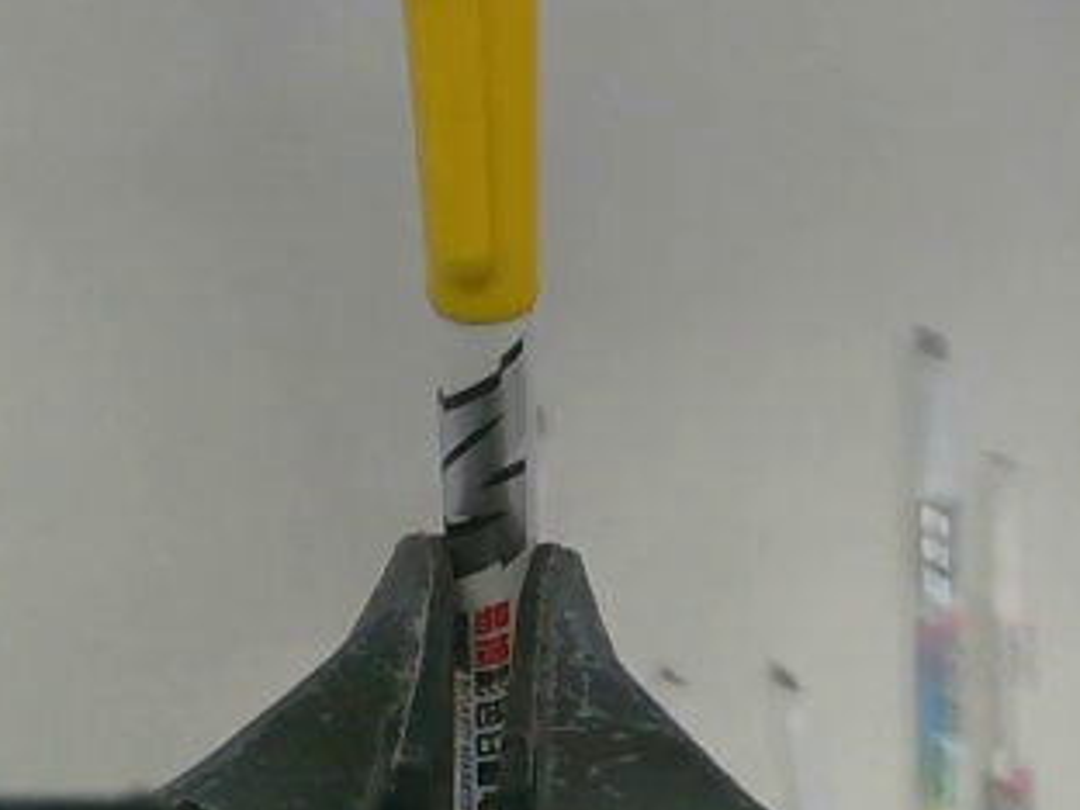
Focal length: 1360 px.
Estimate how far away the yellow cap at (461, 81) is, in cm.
12.4
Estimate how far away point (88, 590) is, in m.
0.26
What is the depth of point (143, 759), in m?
0.26
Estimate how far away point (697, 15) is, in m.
0.33
